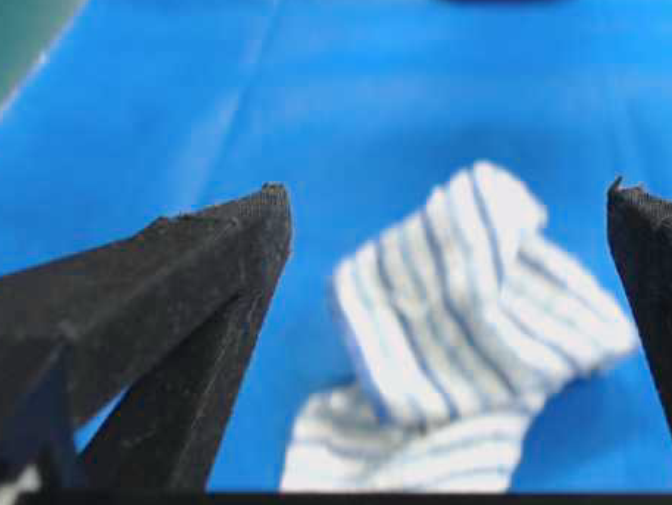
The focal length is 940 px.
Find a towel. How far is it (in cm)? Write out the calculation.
Pixel: (468, 317)
Edges: (345, 261), (511, 475)
Span in the image = √((511 − 345)² + (475 − 261)²) = 271 px
Real span ≈ 12.3 cm
Depth = focal length × real span / span in the image = 940 × 12.3 / 271 = 42.7 cm
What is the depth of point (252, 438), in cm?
41.9
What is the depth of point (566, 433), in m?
0.403
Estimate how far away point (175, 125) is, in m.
0.640
